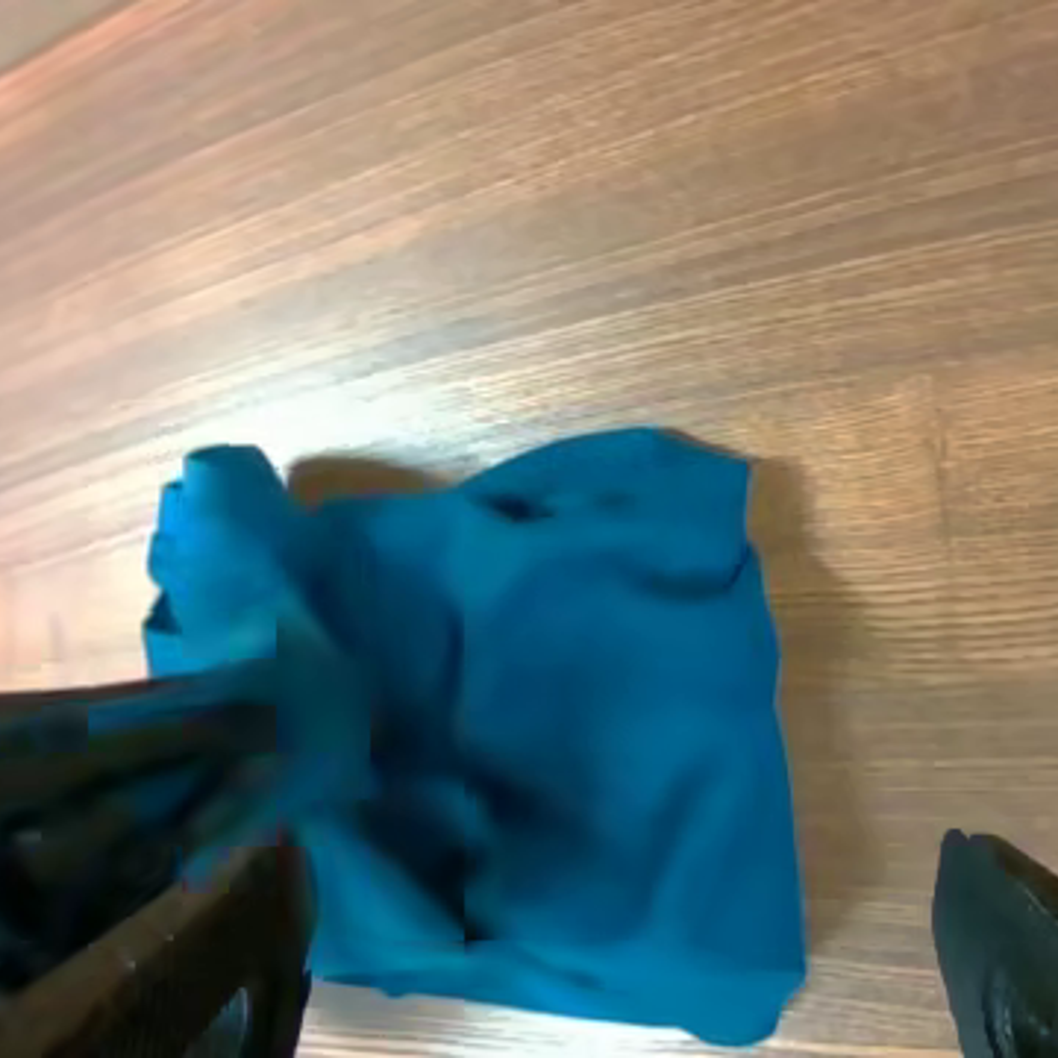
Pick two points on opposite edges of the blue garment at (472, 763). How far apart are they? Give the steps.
Actual span: about 18.6 cm
Edge pixels: (461, 485), (483, 1001)
Span in pixels = sqrt((483 - 461)^2 + (1001 - 485)^2) = 516 px
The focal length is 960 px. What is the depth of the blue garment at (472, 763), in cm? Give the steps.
Distance from the camera = focal length * actual span / span in pixels = 960 * 18.6 / 516 = 34.6 cm
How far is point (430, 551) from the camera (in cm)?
34.6
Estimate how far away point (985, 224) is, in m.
0.31
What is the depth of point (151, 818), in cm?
19.4
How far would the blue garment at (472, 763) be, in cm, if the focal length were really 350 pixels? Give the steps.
Distance from the camera = focal length * actual span / span in pixels = 350 * 18.6 / 516 = 12.6 cm
